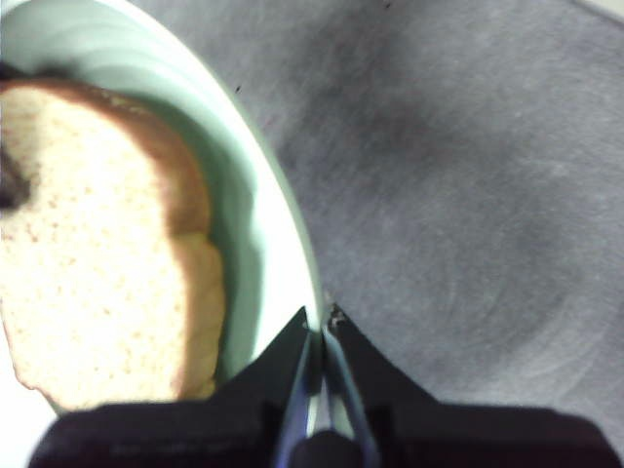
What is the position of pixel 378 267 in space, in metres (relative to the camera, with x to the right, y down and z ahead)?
(0.035, 0.021, 0.261)

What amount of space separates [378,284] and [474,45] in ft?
0.497

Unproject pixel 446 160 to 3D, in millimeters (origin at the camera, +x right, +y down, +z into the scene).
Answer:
(73, -42, 254)

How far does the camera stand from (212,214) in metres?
0.164

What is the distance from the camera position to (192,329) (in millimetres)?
151

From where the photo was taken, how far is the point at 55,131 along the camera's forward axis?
6.10 inches

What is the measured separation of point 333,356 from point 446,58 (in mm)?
222

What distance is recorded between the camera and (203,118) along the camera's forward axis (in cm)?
15.4

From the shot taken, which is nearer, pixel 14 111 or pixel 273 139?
pixel 14 111

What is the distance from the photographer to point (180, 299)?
14.7cm

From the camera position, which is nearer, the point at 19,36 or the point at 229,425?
the point at 229,425

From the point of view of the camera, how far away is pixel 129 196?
14.7 cm

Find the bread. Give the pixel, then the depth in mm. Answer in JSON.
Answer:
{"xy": [89, 274], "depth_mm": 163}

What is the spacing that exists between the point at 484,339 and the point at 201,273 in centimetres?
15.6

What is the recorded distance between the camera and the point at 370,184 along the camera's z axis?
0.271 metres

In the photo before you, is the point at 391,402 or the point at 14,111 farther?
the point at 14,111

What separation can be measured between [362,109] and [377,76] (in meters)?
0.024

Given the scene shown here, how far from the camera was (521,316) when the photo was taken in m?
0.226
